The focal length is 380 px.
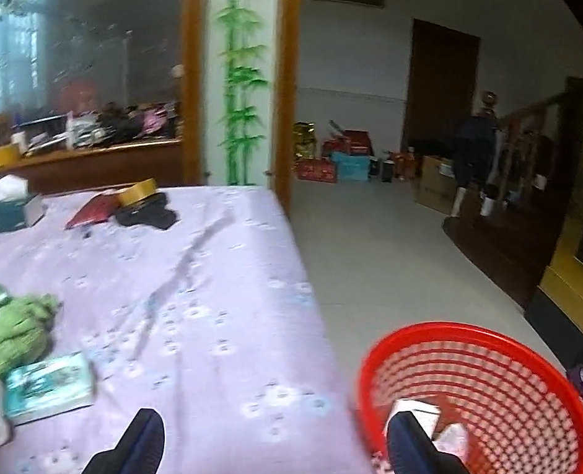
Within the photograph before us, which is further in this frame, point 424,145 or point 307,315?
point 424,145

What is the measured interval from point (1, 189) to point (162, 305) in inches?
20.59

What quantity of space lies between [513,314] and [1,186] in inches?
89.59

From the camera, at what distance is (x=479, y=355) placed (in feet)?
1.060

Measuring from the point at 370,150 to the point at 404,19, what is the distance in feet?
5.846

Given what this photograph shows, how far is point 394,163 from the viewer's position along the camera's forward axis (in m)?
4.310

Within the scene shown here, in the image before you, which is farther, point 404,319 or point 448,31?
point 448,31

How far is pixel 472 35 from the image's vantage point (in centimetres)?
401.0

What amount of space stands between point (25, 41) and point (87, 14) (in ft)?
0.750

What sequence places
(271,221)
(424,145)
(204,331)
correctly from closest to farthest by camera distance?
(204,331), (271,221), (424,145)

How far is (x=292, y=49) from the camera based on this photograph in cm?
92.7

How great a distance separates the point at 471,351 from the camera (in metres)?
0.326

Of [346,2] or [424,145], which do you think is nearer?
[346,2]

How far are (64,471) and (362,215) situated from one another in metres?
3.015

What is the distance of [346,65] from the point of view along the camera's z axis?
162.70 inches

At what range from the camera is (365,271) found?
2169 millimetres

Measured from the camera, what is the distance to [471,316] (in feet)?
5.916

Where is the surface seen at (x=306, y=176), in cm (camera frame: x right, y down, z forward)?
(16.8, -65.4, 409.1)

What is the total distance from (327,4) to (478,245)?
125.16 inches

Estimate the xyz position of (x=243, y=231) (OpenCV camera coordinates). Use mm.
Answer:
(-73, -9, 587)

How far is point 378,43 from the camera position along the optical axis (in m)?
4.057

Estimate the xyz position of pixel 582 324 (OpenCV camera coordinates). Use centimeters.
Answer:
(139.3, 32.9, 138.7)

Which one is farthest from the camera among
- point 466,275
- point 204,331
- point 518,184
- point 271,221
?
point 518,184
